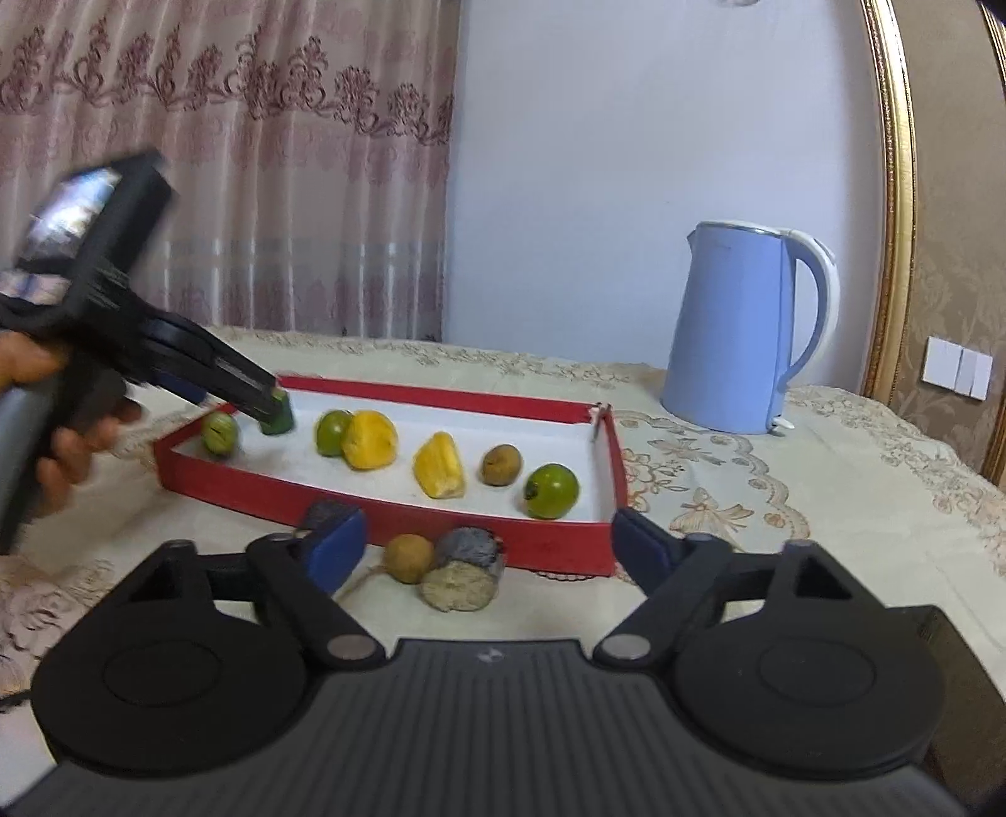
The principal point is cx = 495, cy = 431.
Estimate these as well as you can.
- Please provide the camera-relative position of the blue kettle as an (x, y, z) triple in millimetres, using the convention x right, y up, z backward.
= [263, 30, -459]
